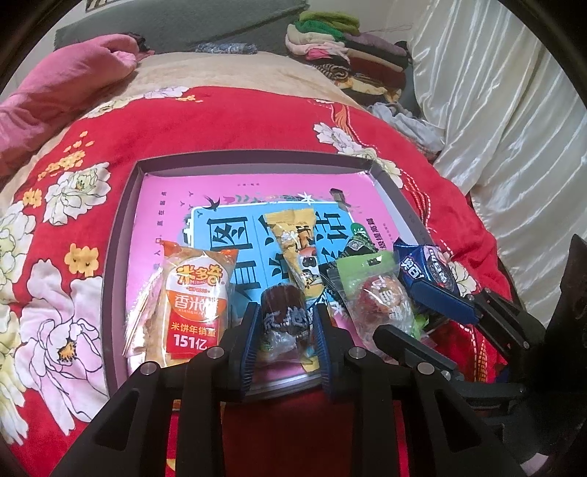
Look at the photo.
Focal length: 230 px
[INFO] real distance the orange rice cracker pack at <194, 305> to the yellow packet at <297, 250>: 7.4 cm
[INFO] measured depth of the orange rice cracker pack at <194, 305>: 10.6 cm
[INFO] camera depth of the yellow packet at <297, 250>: 14.9 cm
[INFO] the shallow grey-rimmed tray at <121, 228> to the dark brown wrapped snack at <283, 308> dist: 15.0 cm
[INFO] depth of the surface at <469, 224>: 30.6 cm
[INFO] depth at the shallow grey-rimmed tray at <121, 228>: 15.3 cm
